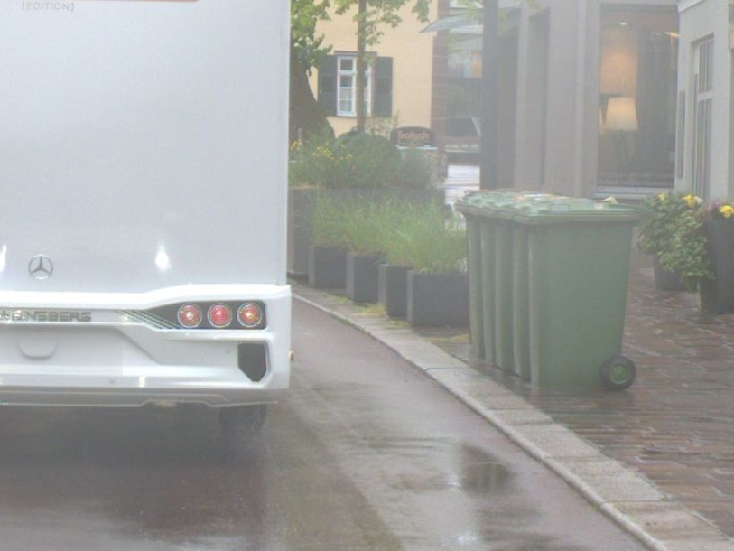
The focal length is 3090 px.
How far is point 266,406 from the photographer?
44.7 ft

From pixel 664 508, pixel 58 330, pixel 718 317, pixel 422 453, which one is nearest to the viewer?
pixel 664 508

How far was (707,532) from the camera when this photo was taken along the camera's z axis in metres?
11.7

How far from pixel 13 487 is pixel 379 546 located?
251cm

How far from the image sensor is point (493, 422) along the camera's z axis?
1655 cm

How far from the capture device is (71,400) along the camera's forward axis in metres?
13.5

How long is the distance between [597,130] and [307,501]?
83.2 feet

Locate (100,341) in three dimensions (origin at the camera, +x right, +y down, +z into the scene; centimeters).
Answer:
(-117, 29, 1356)

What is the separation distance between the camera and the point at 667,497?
12.9m

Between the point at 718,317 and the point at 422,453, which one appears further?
the point at 718,317

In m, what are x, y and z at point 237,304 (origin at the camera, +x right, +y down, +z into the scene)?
(-0.56, 0.13, 13.55)

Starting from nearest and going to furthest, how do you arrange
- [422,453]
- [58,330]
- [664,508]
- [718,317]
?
[664,508], [58,330], [422,453], [718,317]

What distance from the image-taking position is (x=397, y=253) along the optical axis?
26970 millimetres

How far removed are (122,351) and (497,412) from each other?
3861mm

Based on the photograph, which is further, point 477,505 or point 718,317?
point 718,317

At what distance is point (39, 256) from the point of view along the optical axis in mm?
13544

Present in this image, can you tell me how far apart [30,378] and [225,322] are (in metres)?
0.89

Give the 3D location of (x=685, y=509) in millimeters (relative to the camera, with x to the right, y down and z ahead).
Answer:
(1270, 926, 12486)

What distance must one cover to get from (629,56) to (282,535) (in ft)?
114

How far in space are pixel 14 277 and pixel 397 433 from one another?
2803 millimetres

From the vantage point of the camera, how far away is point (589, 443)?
14.9m

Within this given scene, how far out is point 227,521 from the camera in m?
13.5

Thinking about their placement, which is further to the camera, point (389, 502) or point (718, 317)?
point (718, 317)
